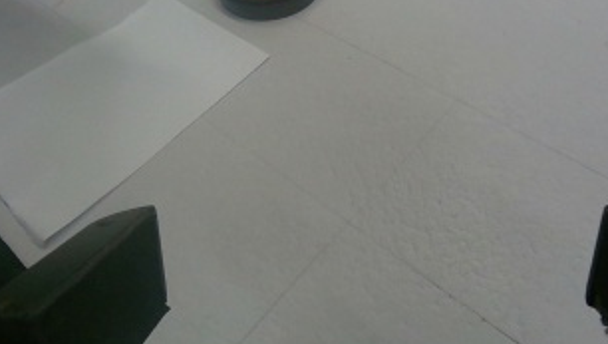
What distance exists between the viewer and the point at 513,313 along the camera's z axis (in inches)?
6.41

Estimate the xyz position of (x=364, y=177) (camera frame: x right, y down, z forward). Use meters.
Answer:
(0.029, 0.003, 0.206)

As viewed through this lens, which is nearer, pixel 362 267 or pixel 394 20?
pixel 362 267

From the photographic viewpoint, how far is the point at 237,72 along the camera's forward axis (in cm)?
25.5

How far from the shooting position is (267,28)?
27.4cm

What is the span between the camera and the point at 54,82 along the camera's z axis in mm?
268

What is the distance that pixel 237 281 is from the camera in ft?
0.610

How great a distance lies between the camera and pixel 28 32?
0.973 ft

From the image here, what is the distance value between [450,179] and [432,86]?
6.0cm

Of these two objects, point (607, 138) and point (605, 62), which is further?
point (605, 62)

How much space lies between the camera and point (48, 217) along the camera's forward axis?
0.215 metres

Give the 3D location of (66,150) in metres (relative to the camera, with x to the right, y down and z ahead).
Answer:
(-0.125, -0.011, 0.238)

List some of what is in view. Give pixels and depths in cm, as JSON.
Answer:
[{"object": "paper", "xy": [102, 106], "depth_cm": 25.3}]

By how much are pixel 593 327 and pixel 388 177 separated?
4.08 inches

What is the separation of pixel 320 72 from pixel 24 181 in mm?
165

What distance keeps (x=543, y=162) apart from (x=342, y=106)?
10.4cm

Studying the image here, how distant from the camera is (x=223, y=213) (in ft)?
0.673

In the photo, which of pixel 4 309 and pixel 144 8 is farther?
pixel 144 8
